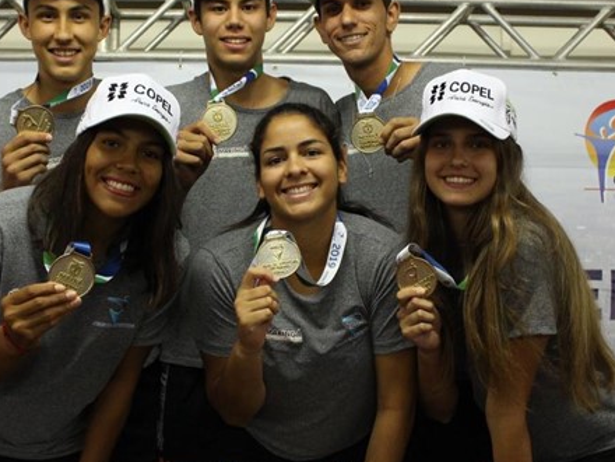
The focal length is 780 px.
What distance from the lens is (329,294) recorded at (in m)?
2.05

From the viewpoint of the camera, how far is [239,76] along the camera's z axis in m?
2.46

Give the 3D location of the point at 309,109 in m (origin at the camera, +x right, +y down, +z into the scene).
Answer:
(0.01, -0.33, 2.15)

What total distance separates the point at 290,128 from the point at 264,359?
61cm

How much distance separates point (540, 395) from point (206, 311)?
0.91 meters

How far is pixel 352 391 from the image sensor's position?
2.08 meters

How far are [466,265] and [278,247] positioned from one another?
19.2 inches

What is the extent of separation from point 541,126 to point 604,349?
69.3 inches

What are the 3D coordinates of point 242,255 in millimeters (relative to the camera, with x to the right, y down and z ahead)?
(-174, 65, 2090)

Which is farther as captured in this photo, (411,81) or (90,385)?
(411,81)

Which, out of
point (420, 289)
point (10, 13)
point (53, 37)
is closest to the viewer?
point (420, 289)

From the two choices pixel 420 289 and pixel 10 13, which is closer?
pixel 420 289

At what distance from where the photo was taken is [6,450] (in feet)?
6.74

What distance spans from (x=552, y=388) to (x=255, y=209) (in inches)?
37.7

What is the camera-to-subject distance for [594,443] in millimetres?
2146

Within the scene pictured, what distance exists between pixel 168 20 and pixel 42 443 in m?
2.81

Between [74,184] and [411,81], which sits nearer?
[74,184]

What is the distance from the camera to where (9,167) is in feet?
6.79

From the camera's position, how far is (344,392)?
6.81 ft

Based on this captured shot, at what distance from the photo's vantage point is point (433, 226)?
210 centimetres

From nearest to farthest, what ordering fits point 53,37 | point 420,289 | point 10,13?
point 420,289 < point 53,37 < point 10,13

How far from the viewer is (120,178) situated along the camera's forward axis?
1.94m

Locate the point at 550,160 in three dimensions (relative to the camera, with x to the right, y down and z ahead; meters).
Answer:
(1.11, -0.32, 3.62)
